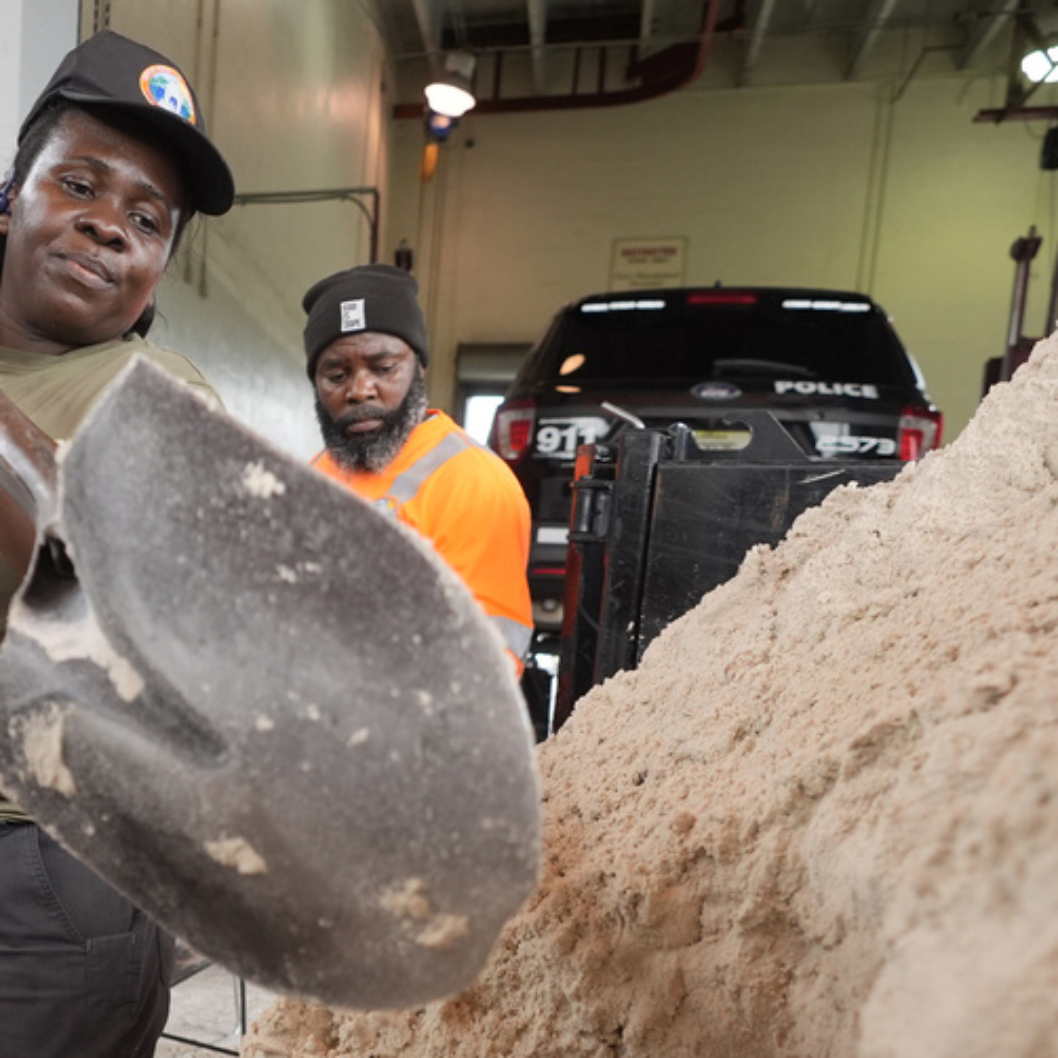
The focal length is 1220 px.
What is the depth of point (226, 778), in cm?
69.4
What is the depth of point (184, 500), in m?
0.73
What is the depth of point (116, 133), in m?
1.10
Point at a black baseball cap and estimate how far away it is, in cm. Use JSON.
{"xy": [146, 102], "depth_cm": 106.9}
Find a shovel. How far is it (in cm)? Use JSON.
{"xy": [226, 671], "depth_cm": 70.2}
